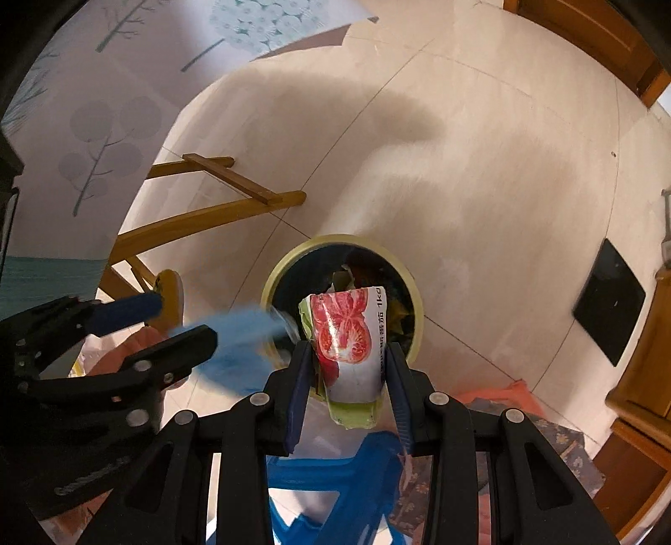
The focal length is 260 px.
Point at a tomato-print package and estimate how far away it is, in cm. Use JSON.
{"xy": [346, 326], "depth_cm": 10.1}
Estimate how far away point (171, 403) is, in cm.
75.5
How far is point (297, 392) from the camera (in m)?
0.087
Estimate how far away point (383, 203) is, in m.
0.599
